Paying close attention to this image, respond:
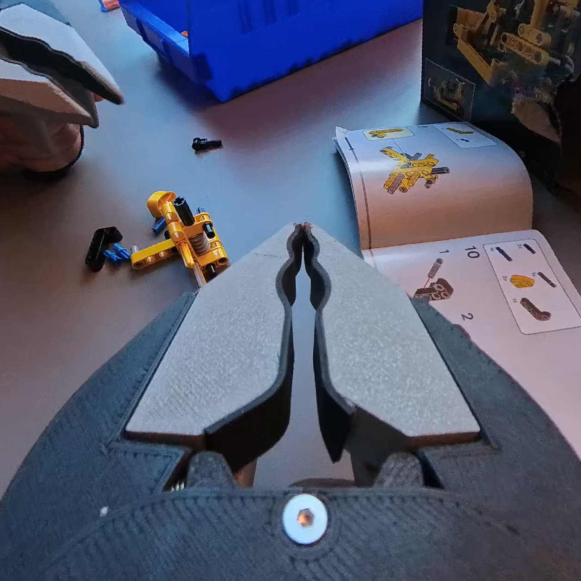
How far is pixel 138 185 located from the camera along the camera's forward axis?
0.288 metres

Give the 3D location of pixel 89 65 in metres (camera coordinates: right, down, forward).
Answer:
(-0.105, -0.119, 0.191)

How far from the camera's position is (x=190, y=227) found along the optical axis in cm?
20.8

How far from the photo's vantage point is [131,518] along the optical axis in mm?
53

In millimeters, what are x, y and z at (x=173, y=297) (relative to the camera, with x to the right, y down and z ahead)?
(-68, 3, 223)

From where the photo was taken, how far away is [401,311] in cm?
9.1

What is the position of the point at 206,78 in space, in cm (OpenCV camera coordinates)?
(-7.2, -18.6, 31.4)

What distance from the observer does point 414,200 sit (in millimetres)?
210

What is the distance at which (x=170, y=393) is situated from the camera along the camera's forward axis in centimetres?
7.4

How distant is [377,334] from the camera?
0.085m

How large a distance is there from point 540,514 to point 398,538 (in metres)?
0.023

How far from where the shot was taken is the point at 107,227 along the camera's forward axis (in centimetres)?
26.5

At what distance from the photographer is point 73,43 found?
19.9 centimetres

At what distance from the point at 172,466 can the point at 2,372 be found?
7.90 inches
